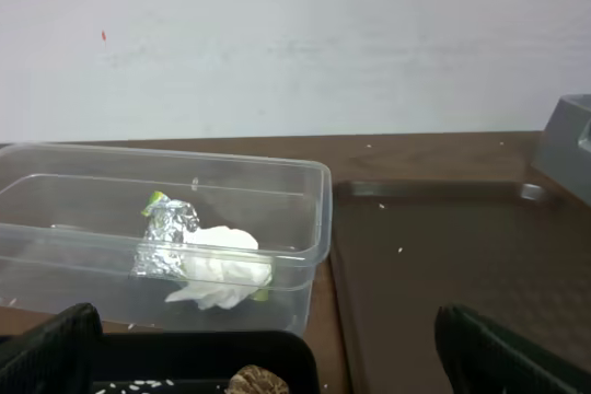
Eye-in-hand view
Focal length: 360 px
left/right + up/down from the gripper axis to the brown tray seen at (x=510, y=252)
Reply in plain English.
The sideways and vertical offset from the gripper's axis to the brown tray seen at (x=510, y=252) is 24.6 centimeters to the right and 13.7 centimeters down.

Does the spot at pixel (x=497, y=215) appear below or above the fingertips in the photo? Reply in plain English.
In the photo, the spot at pixel (x=497, y=215) is above the fingertips.

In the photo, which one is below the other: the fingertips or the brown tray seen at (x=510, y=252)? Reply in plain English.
In the photo, the fingertips are below the brown tray seen at (x=510, y=252).

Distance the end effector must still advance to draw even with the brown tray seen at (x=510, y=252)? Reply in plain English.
Ignoring sideways offset, the brown tray is ahead of the fingertips along the gripper's pointing direction by 23.0 centimeters.

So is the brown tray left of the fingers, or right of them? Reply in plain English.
The brown tray lies to the gripper's right.

